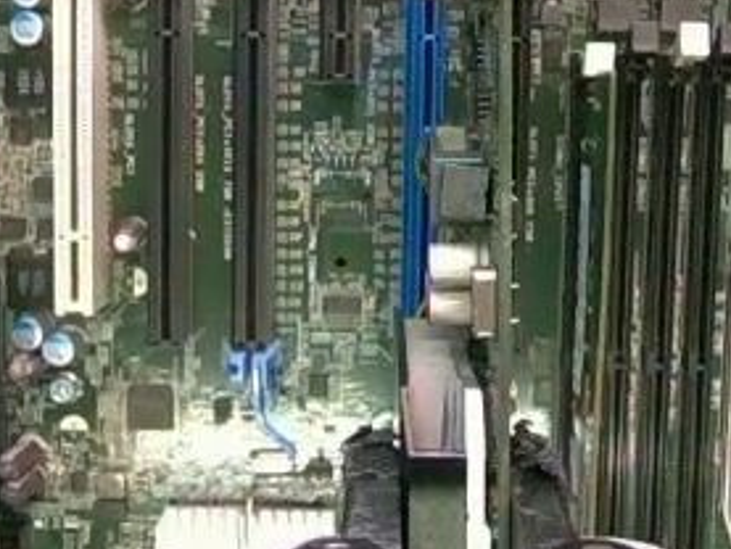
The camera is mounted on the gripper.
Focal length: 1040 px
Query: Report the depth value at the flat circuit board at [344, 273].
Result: 25.8 cm.
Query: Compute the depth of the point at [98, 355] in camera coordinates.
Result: 26.2 cm.
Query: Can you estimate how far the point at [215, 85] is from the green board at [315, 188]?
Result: 3.5 cm.
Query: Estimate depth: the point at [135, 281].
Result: 25.8 cm.
